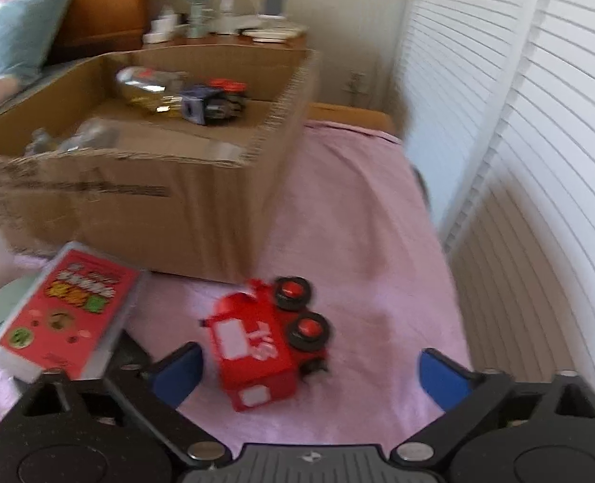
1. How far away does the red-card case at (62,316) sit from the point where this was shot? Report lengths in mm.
Approx. 133 millimeters.
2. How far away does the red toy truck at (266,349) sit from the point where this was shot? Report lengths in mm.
Approx. 120 millimeters.
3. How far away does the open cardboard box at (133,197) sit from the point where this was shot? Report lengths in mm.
Approx. 146 millimeters.
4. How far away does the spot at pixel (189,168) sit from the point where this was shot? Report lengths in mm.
Approx. 133 millimeters.
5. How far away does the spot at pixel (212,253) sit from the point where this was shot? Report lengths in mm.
Approx. 163 millimeters.
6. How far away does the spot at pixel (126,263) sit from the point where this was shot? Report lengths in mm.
Approx. 174 millimeters.
